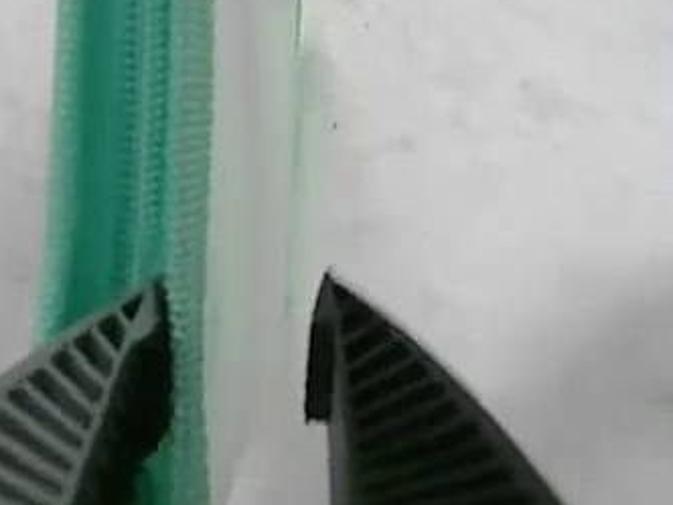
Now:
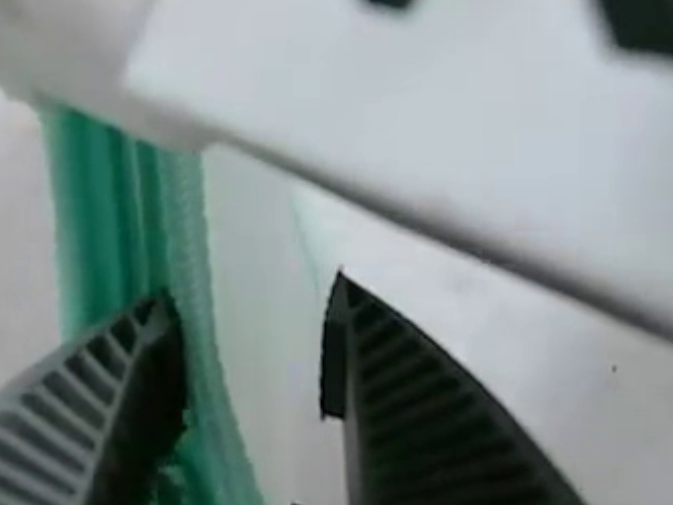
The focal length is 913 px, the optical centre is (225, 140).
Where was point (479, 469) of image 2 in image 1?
on the gripper
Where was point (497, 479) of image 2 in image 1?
on the gripper
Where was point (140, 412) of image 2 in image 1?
on the gripper
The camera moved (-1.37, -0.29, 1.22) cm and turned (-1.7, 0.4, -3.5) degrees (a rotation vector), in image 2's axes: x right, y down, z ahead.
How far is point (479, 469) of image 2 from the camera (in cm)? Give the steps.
Same point in image 1: it moves with the camera, so can't triangulate
Depth by eye ≈ 9.1 cm
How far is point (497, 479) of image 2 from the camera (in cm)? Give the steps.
Same point in image 1: it moves with the camera, so can't triangulate
Depth by eye ≈ 8.9 cm
